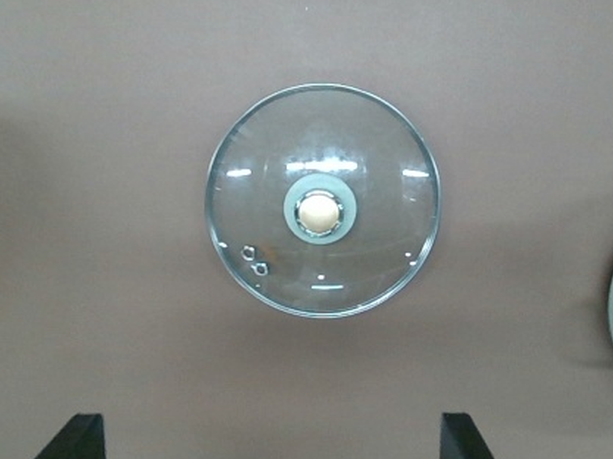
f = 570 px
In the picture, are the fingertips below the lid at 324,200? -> yes
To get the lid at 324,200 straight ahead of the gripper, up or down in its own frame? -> up
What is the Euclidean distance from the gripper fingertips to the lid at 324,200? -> 40.1 cm
